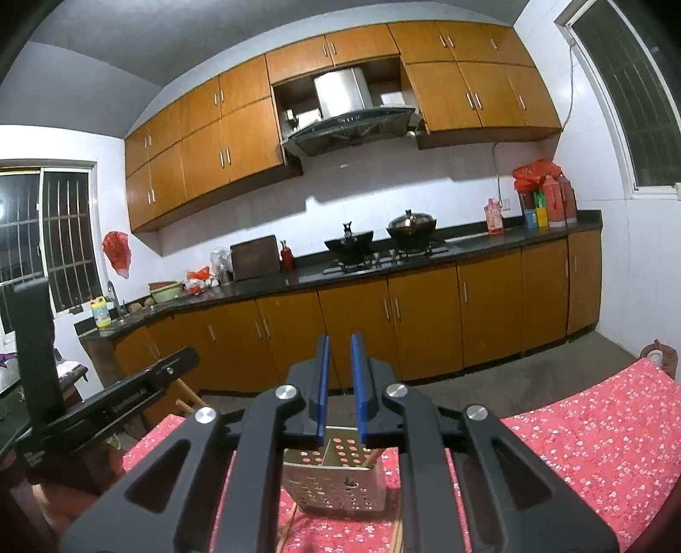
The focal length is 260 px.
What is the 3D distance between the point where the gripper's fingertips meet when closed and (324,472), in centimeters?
19.1

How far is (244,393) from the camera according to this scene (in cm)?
165.4

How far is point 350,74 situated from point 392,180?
840mm

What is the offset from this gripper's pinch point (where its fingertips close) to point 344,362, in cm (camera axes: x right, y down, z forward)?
(2.4, 45.8, 134.3)

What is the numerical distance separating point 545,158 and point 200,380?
327.0 cm

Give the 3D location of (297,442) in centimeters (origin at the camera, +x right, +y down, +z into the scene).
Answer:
(-1.2, 4.8, 6.4)

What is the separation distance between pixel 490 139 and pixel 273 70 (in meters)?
1.651

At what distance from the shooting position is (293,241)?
6.461ft

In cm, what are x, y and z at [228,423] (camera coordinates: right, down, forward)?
(-3.5, 4.6, 6.8)

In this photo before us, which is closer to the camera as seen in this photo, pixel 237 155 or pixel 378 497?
pixel 378 497

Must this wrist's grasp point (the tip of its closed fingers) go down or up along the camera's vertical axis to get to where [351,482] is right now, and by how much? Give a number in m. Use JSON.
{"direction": "down", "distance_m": 0.187}

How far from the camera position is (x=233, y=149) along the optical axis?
152.5 centimetres

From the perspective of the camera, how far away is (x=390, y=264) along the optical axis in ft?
4.446

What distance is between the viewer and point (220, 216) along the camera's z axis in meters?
2.031

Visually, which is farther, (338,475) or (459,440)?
(338,475)

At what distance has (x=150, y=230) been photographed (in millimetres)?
2005

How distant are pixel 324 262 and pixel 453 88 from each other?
1536 mm

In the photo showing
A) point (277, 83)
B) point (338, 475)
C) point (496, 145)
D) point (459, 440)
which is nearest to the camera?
point (459, 440)

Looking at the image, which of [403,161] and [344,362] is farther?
[403,161]

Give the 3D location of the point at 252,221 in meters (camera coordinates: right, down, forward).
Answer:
(-0.701, -0.451, 1.992)

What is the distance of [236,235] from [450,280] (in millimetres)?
1662

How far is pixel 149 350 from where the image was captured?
1.327 meters

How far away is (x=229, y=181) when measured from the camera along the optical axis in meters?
1.575

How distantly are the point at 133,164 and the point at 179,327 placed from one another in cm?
158.5

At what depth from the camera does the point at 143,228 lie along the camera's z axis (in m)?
1.851

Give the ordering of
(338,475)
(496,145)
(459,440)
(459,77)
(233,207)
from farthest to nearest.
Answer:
(233,207) → (496,145) → (459,77) → (338,475) → (459,440)

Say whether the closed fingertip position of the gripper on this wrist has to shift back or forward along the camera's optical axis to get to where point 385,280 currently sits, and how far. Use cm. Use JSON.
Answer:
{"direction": "forward", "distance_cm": 121.4}
